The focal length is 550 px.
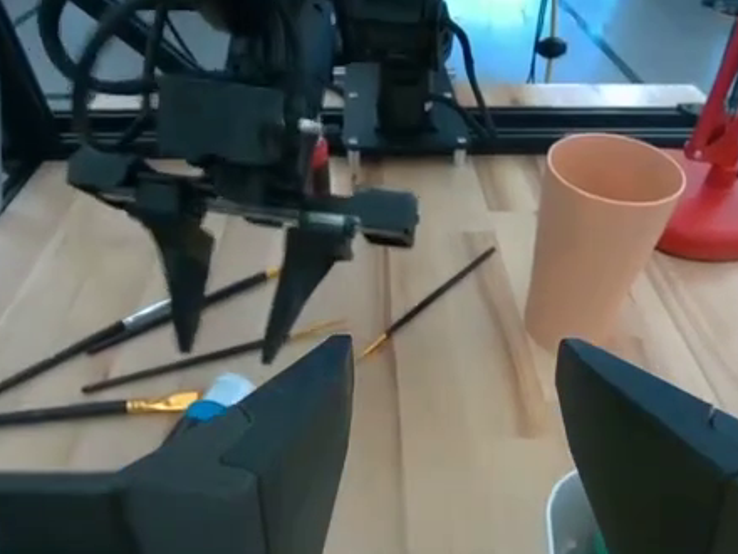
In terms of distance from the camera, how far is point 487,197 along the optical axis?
0.504 meters

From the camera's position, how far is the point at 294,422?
7.1cm

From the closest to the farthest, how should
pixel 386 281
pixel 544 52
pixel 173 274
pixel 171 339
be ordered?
pixel 173 274 < pixel 171 339 < pixel 386 281 < pixel 544 52

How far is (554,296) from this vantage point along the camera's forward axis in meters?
0.337

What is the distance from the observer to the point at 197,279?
30.6 cm

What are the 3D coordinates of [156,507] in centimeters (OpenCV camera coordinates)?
(-1.6, 1.7, 4.1)

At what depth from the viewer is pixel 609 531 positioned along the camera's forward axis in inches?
3.20

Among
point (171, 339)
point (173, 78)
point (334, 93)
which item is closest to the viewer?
point (173, 78)

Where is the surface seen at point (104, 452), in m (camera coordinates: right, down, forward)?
(-0.150, 0.100, 0.320)

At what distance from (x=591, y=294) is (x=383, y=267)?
0.167 metres

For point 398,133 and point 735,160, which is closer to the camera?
point 735,160

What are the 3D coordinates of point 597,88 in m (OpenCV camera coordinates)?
(0.297, -0.245, 0.683)

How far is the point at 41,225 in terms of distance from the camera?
484 mm

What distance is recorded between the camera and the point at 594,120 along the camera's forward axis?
58.7 cm

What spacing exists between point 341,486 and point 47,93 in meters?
0.491

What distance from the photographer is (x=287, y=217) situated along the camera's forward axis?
0.284m

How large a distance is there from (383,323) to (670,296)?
0.223 meters

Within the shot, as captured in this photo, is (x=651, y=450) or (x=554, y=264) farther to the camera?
(x=554, y=264)

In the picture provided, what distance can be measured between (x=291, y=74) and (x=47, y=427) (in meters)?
0.250

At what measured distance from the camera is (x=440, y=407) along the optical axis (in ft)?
1.094

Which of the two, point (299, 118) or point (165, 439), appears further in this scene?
point (165, 439)

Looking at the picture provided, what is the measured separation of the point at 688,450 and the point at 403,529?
0.246 metres

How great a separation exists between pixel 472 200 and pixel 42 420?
1.206ft
